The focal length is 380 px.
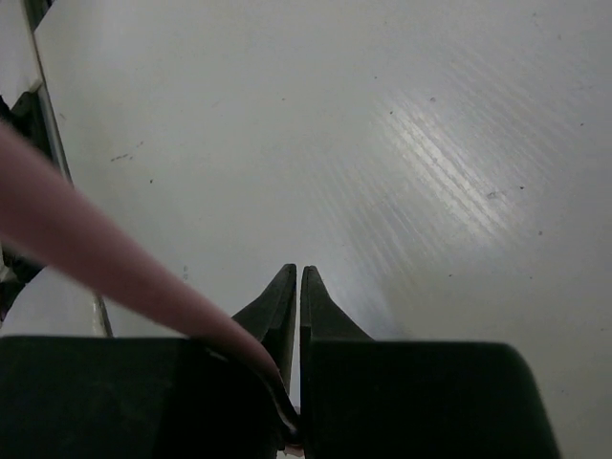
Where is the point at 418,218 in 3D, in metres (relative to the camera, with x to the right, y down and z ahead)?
(0.048, -0.004, 0.174)

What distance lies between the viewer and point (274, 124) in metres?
0.226

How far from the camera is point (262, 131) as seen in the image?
0.230m

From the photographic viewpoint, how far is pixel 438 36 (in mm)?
184

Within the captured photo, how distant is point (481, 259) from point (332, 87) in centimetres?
12.2

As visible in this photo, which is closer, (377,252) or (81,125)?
(377,252)

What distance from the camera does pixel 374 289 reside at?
7.03 inches

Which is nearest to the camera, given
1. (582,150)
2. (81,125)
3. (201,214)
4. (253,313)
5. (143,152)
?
(253,313)

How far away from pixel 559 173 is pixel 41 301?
1.232 feet

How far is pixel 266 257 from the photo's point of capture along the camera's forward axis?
0.213 m

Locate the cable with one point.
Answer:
[86,239]

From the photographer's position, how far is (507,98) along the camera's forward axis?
163 millimetres

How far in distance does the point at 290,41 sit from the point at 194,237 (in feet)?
0.452

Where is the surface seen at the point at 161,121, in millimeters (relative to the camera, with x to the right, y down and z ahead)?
(-116, -79, 282)

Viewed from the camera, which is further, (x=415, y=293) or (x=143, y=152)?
(x=143, y=152)

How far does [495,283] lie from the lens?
153mm

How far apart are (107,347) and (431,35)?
0.659 feet

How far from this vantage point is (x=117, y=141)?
30.8 cm
